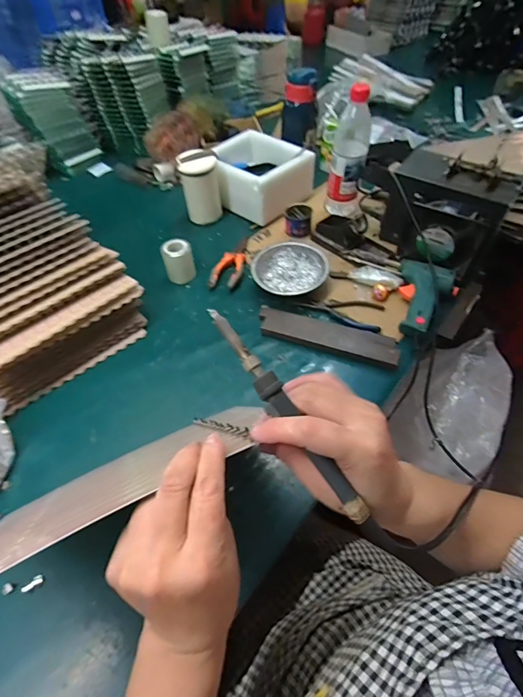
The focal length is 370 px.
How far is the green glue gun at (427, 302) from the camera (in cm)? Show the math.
Opposite edges: (414, 260), (414, 335)
True span parallel to the image plane: about 12.0 cm
Span in pixels = 335 - 260 = 75 px
Distance = focal length * true span / span in pixels = 370 * 12.0 / 75 = 59.2 cm
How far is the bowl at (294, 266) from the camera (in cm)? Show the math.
Opposite edges: (249, 268), (329, 268)
True span parallel to the image plane: about 13.8 cm
Span in pixels = 329 - 249 = 80 px
Distance = focal length * true span / span in pixels = 370 * 13.8 / 80 = 63.8 cm
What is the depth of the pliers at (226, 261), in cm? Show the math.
Opposite edges: (248, 240), (210, 289)
True span parallel to the image plane: about 11.4 cm
Span in pixels = sqrt((248 - 210)^2 + (289 - 240)^2) = 62 px
Distance = focal length * true span / span in pixels = 370 * 11.4 / 62 = 68.0 cm
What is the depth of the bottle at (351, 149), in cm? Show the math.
Opposite edges: (359, 82), (341, 217)
True span parallel to the image plane: about 25.4 cm
Span in pixels = sqrt((359 - 341)^2 + (217 - 82)^2) = 136 px
Distance = focal length * true span / span in pixels = 370 * 25.4 / 136 = 69.1 cm
